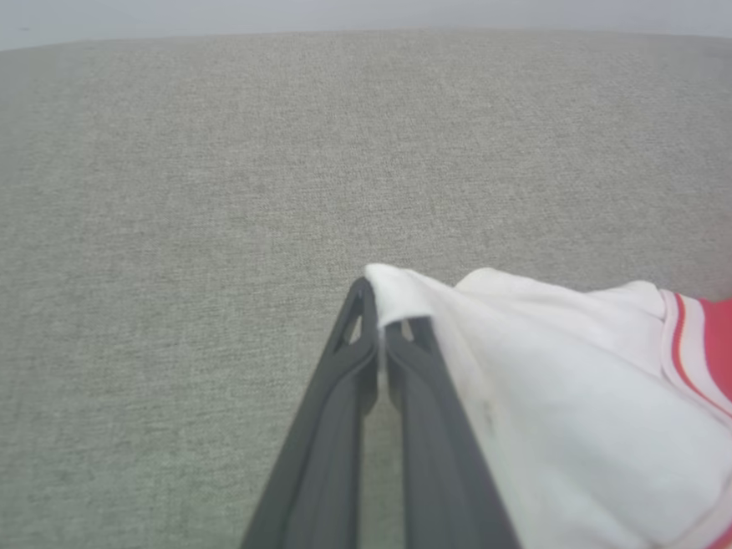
Query: Does the gap between the lens and the spot at [360, 55] exceed 12 cm? True or false?
Result: True.
Query: Less than 8 cm between the lens and the spot at [646, 295]? True or false?
Result: False.
Query: Depth of the spot at [63, 181] from the viewer?
Result: 21.5 cm.
Query: Quick one: depth of the spot at [321, 40]?
Result: 31.4 cm.
Query: Which one is more in the foreground, the spot at [399, 248] or the spot at [162, 28]?
Result: The spot at [399, 248].
